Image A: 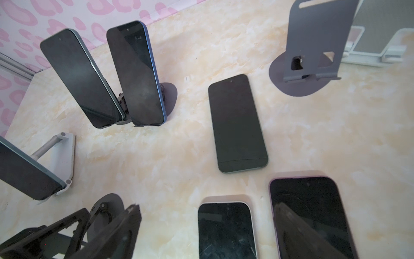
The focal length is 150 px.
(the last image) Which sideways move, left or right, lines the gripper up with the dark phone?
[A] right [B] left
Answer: B
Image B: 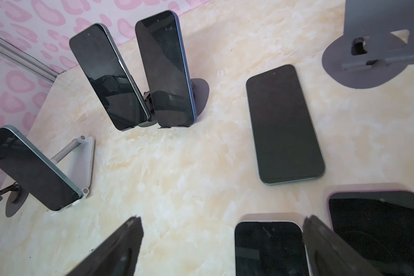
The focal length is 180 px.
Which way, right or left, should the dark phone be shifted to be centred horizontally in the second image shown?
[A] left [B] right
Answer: A
